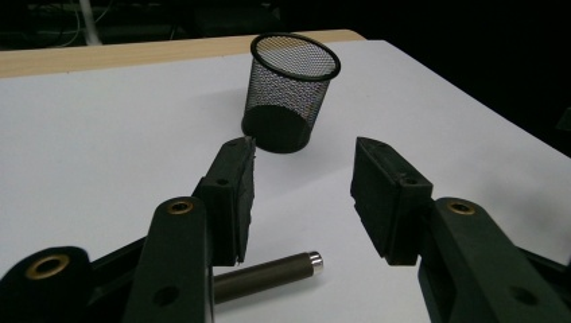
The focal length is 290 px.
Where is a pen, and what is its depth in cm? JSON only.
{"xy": [270, 273], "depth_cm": 21.2}
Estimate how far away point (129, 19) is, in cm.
174.1
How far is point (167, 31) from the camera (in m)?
1.739
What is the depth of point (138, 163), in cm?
27.3
